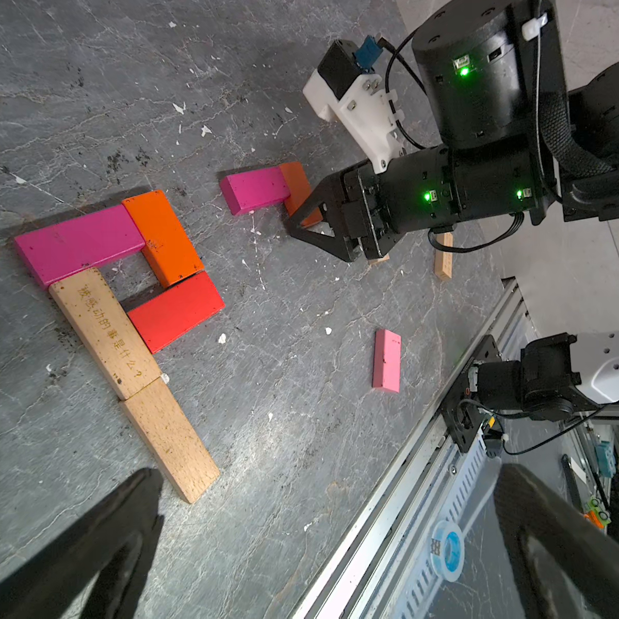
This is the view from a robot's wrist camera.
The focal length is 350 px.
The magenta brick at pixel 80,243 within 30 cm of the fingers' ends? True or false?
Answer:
True.
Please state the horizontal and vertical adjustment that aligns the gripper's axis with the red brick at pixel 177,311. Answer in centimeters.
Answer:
Shift 10.2 cm to the left and 2.5 cm down.
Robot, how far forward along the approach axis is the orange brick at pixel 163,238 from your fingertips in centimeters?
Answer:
16.5 cm or so.
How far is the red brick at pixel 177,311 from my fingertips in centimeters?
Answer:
17.5 cm.
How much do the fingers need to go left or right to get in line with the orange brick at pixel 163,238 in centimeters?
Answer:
11.3 cm to the left or so.
